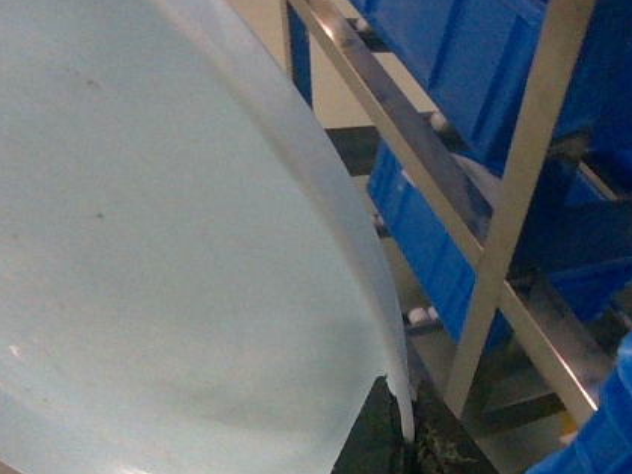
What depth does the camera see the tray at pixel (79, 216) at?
~0.125 m.

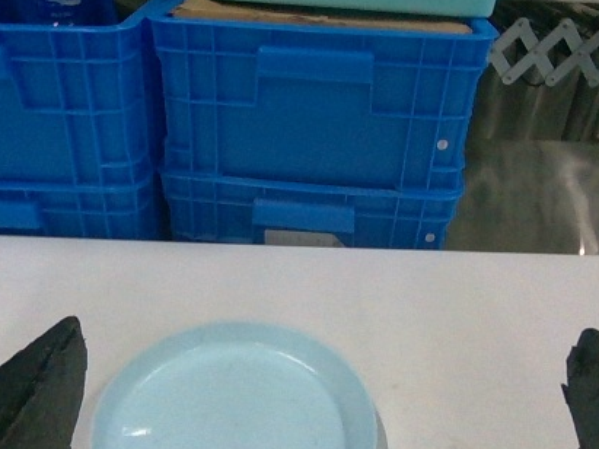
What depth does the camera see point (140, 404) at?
~0.404 m.

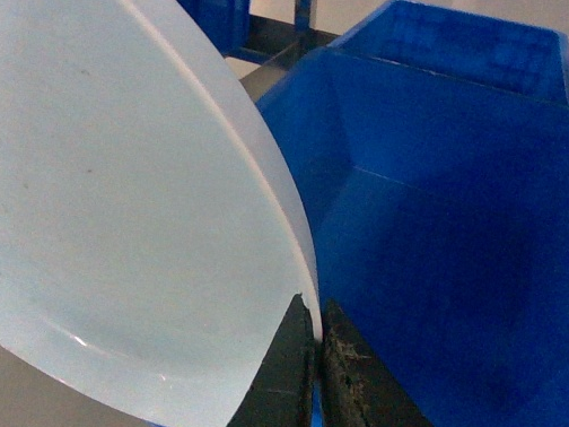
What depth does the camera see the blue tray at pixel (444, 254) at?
~0.548 m.

